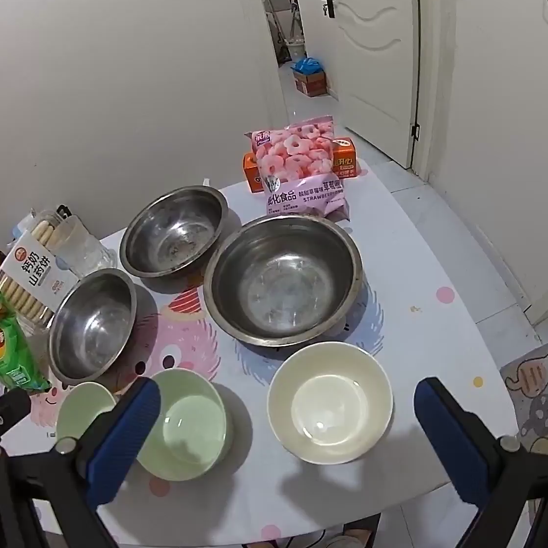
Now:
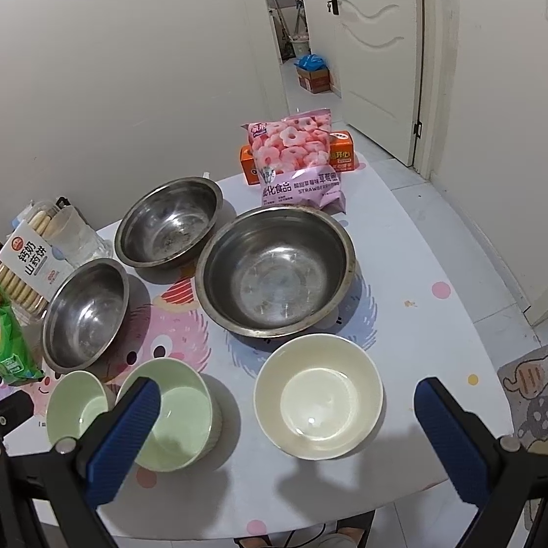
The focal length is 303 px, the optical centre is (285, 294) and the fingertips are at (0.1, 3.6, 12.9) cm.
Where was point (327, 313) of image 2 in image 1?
[336, 321]
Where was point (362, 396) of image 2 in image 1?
[372, 401]
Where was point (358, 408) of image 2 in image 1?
[368, 413]
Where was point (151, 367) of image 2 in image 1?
[161, 377]
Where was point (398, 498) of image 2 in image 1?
[409, 498]
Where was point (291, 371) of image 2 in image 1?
[302, 378]
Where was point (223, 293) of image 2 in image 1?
[231, 302]
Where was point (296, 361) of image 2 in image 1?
[307, 368]
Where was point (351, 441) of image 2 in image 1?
[362, 445]
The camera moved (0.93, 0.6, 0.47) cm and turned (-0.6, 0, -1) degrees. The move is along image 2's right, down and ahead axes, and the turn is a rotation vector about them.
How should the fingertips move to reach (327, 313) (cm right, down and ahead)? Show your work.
Same point in image 1: (336, 321)
Lens distortion: small
Corrected for the turn = (336, 321) rotated by (0.6, 0, 1) degrees = (336, 319)
Parallax in x = 336 - 327 = 9 px, too small to triangulate
Depth ≈ 29.1 cm
Right of the camera = (x - centre x) * depth / focal length = (327 - 285) * 29.1 / 303 = 4.0 cm
Down from the camera = (y - centre y) * depth / focal length = (313 - 294) * 29.1 / 303 = 1.8 cm
Offset = (right, down, depth) - fingertips = (4.0, 1.8, 29.1) - (0.1, 3.6, 12.9) = (3.9, -1.8, 16.2) cm
Between the fingers? no
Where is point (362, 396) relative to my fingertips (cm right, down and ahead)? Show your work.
Same point in image 1: (372, 401)
Lens distortion: small
Corrected for the turn = (372, 401) rotated by (0.6, 0, 1) degrees = (370, 399)
Parallax in x = 370 - 362 = 8 px, too small to triangulate
Depth ≈ 27.6 cm
Right of the camera ≈ 7.6 cm
Down from the camera ≈ 10.0 cm
Offset = (right, down, depth) - fingertips = (7.6, 10.0, 27.6) - (0.1, 3.6, 12.9) = (7.5, 6.4, 14.7) cm
Between the fingers? no
